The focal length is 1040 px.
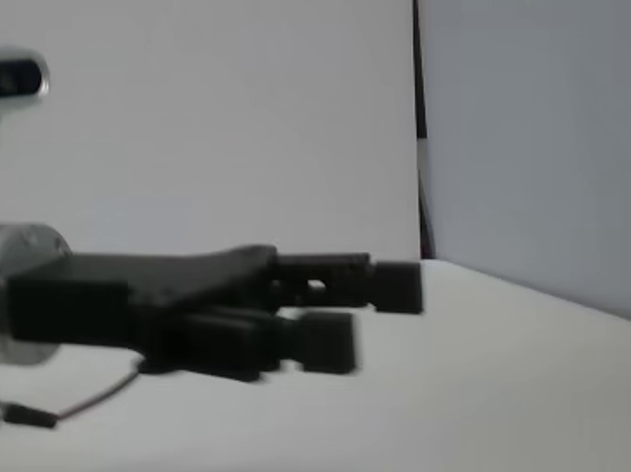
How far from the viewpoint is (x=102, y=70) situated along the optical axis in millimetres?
803

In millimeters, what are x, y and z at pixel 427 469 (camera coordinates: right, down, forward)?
(56, 116, 538)

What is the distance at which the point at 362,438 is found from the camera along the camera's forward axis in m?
0.579

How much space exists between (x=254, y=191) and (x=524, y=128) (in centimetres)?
22.8

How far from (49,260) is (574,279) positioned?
510 mm

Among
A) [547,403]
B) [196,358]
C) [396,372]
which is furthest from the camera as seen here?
[396,372]

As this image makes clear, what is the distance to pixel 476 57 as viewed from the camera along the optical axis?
0.873 m

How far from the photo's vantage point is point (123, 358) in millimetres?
731

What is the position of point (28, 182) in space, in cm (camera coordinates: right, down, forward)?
(-22.1, -4.1, 79.4)

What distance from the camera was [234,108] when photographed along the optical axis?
86.4 centimetres

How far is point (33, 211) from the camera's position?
801mm

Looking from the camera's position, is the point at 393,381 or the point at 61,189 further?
the point at 61,189

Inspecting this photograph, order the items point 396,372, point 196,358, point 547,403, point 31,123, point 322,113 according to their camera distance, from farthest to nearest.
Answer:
point 322,113 > point 31,123 > point 396,372 > point 547,403 > point 196,358

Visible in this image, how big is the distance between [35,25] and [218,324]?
477 millimetres

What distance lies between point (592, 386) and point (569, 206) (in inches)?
7.98

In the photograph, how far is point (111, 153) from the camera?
2.693ft

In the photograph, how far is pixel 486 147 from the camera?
0.886 m

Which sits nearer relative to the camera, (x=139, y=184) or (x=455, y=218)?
(x=139, y=184)

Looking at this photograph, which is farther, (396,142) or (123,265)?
(396,142)

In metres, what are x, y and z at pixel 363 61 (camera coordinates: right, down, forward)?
(0.043, -0.153, 0.914)

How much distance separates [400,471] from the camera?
1.762ft

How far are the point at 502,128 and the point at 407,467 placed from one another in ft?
1.297

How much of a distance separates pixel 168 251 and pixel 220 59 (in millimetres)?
164
